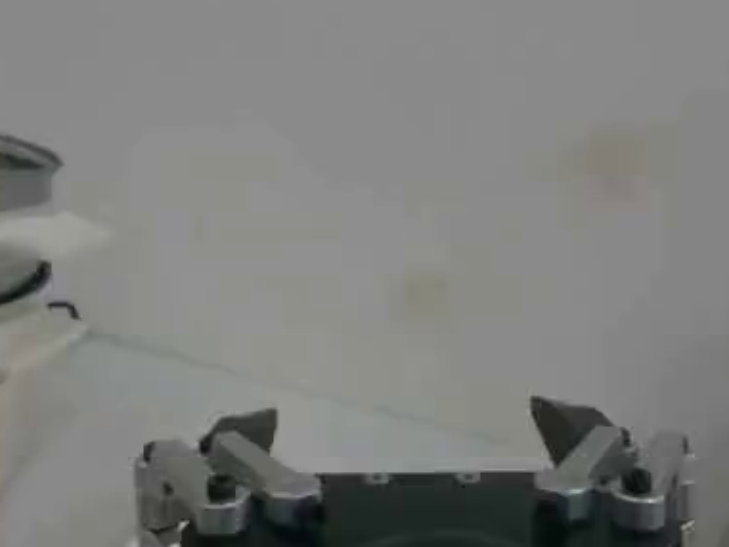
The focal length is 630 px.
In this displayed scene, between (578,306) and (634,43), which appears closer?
(634,43)

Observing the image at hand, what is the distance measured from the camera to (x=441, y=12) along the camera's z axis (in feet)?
1.938

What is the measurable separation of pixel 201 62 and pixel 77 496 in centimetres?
41.5

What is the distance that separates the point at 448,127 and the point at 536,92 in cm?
9.0

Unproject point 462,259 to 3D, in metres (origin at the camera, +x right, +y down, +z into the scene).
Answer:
(0.100, -0.015, 0.637)

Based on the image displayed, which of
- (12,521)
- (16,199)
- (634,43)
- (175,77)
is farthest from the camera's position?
(175,77)

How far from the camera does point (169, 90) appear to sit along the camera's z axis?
63.9 centimetres

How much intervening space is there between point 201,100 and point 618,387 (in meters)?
0.524

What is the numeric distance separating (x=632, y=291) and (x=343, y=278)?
296mm

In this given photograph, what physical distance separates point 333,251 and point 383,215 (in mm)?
64

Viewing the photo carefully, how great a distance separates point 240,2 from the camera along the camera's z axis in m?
0.609

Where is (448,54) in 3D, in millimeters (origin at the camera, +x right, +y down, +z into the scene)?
(81, -211, 598)

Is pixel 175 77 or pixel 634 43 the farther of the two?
pixel 175 77

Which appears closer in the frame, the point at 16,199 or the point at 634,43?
the point at 16,199

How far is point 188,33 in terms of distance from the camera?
623 millimetres

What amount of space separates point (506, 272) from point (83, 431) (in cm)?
41.4

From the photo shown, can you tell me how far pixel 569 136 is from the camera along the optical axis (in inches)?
23.73

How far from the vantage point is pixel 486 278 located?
638 millimetres

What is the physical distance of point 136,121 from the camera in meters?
0.651

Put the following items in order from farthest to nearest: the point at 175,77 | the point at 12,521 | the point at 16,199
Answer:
1. the point at 175,77
2. the point at 12,521
3. the point at 16,199

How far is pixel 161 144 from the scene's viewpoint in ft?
2.133

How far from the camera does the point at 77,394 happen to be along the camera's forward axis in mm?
567

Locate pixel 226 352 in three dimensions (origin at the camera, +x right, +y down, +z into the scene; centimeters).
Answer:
(-14.9, 8.5, 67.8)
